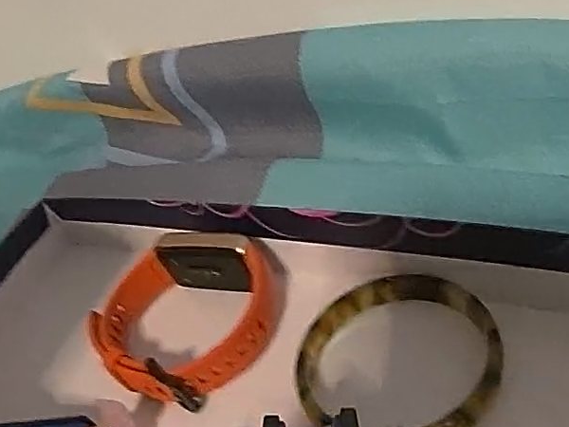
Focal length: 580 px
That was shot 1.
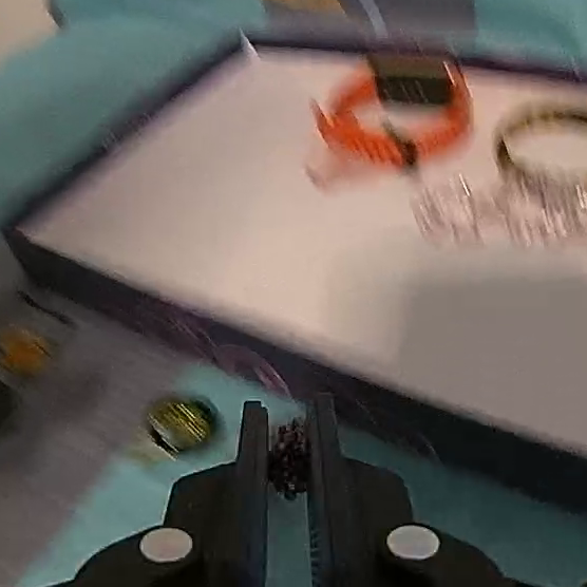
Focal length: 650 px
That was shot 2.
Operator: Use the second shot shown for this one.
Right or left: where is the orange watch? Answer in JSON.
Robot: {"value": "right"}
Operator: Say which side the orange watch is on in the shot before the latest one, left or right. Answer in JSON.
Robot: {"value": "left"}
